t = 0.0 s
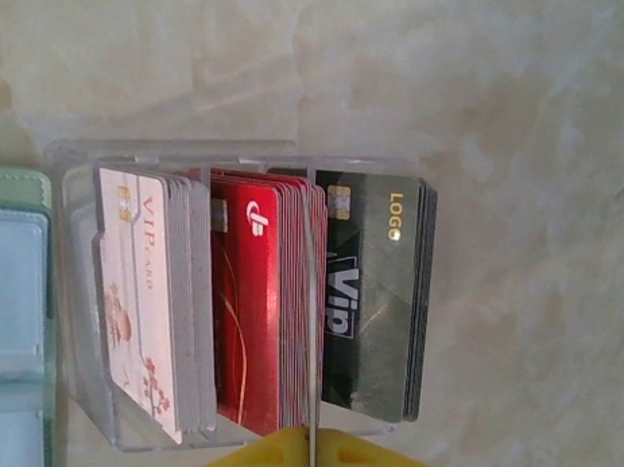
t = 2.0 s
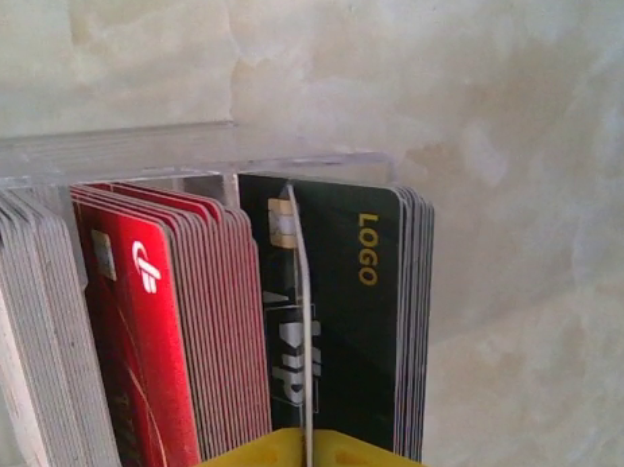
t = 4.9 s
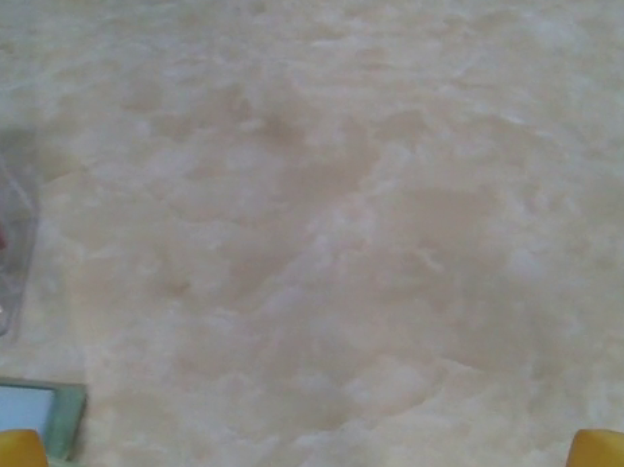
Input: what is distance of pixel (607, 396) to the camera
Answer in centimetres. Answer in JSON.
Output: {"answer_cm": 25.1}
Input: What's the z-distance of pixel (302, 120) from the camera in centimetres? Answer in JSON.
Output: {"answer_cm": 37.2}
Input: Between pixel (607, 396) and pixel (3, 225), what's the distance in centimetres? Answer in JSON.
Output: {"answer_cm": 34.9}
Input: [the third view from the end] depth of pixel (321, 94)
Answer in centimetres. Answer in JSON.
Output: {"answer_cm": 22.5}
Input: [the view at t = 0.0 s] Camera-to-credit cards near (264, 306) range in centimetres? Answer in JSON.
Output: {"answer_cm": 16.7}
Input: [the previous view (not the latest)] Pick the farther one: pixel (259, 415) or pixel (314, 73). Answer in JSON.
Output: {"answer": "pixel (314, 73)"}
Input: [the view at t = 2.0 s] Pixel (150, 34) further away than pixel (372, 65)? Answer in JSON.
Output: {"answer": false}
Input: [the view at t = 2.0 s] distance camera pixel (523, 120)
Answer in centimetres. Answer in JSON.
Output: {"answer_cm": 19.3}
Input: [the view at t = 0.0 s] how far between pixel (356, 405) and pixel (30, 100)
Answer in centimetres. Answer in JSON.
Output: {"answer_cm": 15.9}
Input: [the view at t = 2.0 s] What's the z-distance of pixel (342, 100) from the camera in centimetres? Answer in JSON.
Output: {"answer_cm": 17.0}
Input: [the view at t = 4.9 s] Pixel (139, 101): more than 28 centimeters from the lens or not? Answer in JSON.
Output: {"answer": true}
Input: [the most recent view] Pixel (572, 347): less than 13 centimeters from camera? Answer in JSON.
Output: {"answer": false}
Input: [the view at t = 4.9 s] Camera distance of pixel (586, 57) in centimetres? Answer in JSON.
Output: {"answer_cm": 37.4}
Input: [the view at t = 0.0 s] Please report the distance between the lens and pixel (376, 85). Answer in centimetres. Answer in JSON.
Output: {"answer_cm": 23.3}
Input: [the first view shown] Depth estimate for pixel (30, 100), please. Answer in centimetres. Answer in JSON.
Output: {"answer_cm": 18.8}
